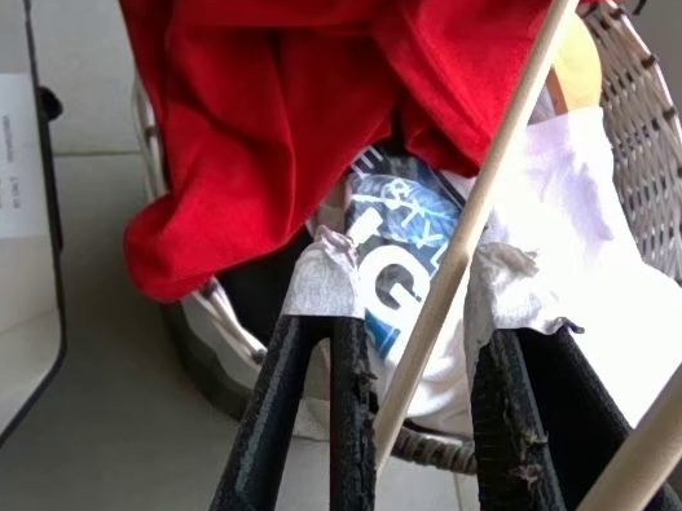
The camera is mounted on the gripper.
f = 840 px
**Question:** Please identify which of pixel (210,395) and pixel (641,366) is nearest the camera.
Options: pixel (641,366) | pixel (210,395)
**Answer:** pixel (641,366)

**Question:** Along the viewing direction, how far away is pixel (329,330)?
Options: 5.1 cm | 9.8 cm
**Answer:** 9.8 cm

**Question:** Does pixel (71,315) appear closer to the camera than pixel (383,113) in this picture?
Options: No | Yes
**Answer:** No

**Question:** Is the gap between the camera and pixel (590,250) smaller than 90 cm?
Options: No | Yes
**Answer:** Yes

**Question:** Please give distance of pixel (383,113) from pixel (71,315).
Options: 27.0 cm | 61.8 cm | 40.9 cm
**Answer:** 40.9 cm

**Question:** distance from camera to pixel (40,369)?
Options: 48.3 cm | 158.9 cm | 106.8 cm | 71.8 cm
**Answer:** 48.3 cm

**Question:** Give me the direct distance from pixel (210,395) to pixel (40,369).
Options: 60.0 cm | 6.5 cm | 13.6 cm | 28.6 cm
**Answer:** 28.6 cm

